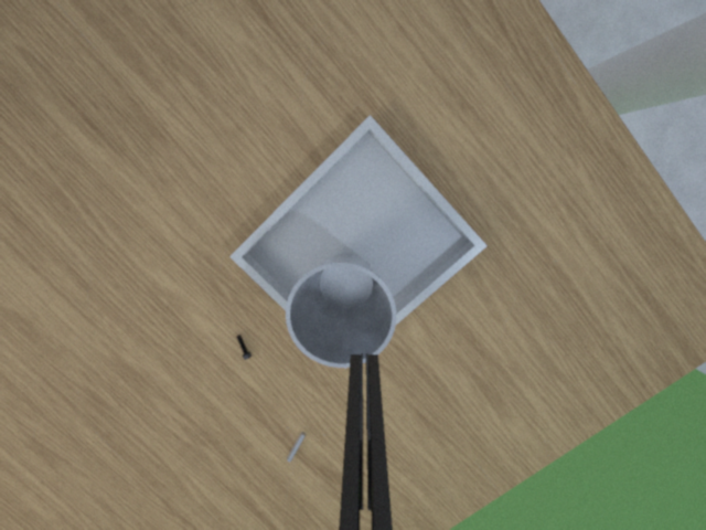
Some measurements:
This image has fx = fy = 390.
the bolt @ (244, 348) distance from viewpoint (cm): 36
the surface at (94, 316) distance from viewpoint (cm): 37
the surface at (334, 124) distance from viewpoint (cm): 32
